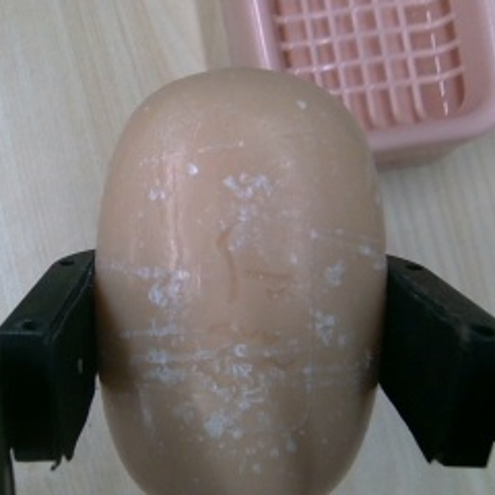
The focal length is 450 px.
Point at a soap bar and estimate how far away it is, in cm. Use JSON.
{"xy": [240, 252], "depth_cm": 7.1}
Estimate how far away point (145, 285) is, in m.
0.074
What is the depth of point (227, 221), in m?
0.071
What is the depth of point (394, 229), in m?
0.176
